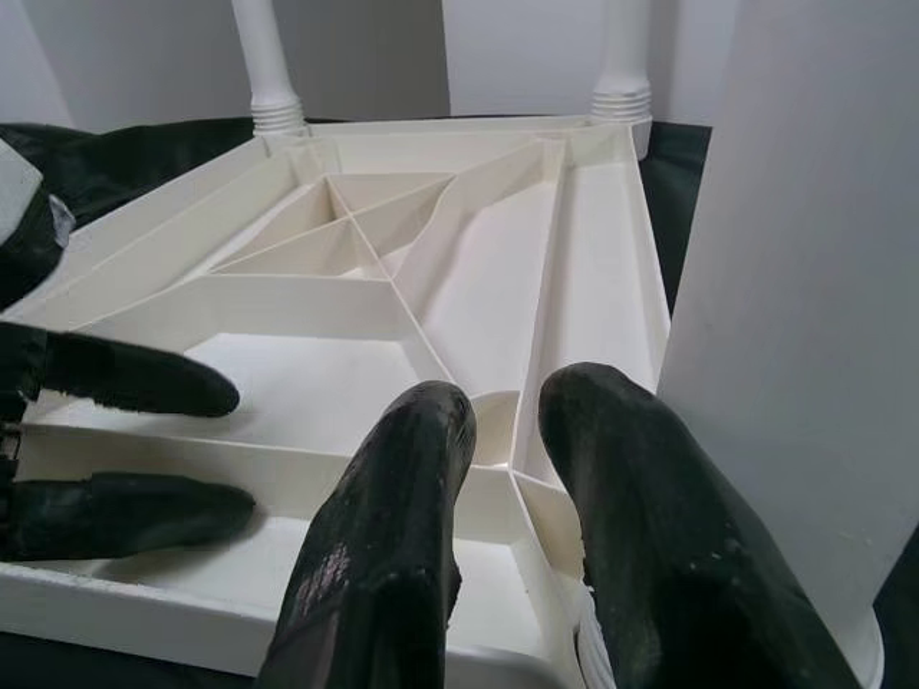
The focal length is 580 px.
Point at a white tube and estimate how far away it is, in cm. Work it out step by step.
Pixel: (623, 86)
Edges: (599, 79), (648, 79)
Apparent size = 648 − 599 = 49 px
Actual size ≈ 3.7 cm
Distance from the camera = focal length × actual size / apparent size = 580 × 3.7 / 49 = 43.8 cm
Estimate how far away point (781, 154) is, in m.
0.068
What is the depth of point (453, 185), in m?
0.374
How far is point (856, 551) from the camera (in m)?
0.084
